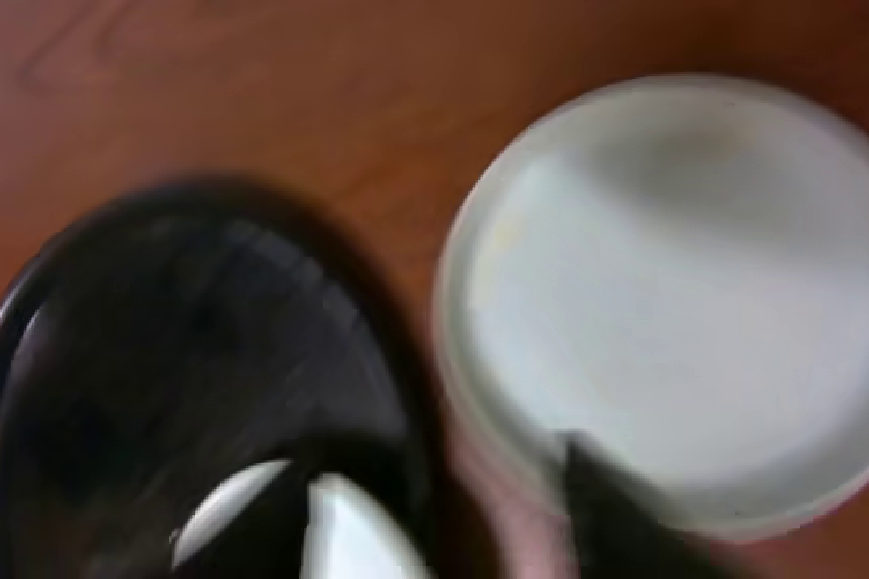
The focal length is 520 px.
Which way should the wrist camera pan, left or right, to push the plate at x=718, y=275 out of the image soonest?
Answer:
left
In a vertically flipped version of this photo, is the plate at x=718, y=275 on the left or right?
Answer:
right
